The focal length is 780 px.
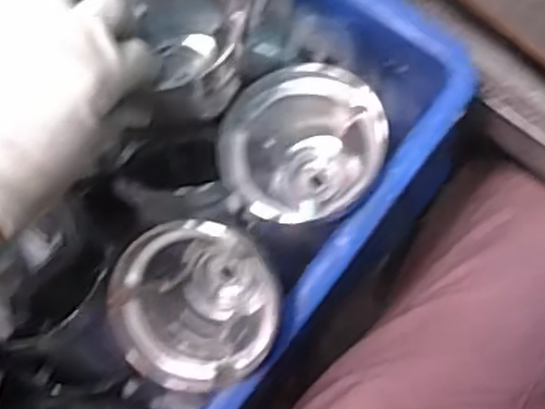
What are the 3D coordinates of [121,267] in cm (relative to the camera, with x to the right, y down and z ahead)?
(-8.4, 3.5, 44.2)

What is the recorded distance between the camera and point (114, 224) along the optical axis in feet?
1.674

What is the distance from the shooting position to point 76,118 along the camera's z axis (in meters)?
0.337

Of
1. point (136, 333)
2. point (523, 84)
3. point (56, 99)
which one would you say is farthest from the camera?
point (523, 84)

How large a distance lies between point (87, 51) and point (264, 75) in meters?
0.143

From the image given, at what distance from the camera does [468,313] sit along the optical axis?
575 mm

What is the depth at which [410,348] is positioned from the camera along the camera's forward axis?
1.853 ft

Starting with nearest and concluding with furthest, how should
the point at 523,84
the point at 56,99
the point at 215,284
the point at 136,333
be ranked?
the point at 56,99 → the point at 136,333 → the point at 215,284 → the point at 523,84

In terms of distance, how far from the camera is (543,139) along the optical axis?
0.518m

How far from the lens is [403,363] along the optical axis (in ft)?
1.813

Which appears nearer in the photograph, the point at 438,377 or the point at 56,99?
the point at 56,99

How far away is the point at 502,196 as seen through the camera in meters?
0.702

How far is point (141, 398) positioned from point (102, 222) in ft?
0.403

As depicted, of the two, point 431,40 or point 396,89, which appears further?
point 396,89

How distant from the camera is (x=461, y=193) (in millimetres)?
811

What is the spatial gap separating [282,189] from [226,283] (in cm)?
7.0

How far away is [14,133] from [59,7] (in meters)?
0.063

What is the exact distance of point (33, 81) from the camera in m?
0.337

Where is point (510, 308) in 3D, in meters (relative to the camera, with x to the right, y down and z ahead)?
(0.185, 0.081, 0.591)

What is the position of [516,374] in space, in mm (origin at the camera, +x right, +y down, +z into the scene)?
(182, 127, 569)

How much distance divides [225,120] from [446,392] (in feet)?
0.812

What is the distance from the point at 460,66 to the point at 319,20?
0.301 ft

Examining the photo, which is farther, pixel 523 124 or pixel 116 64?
pixel 523 124
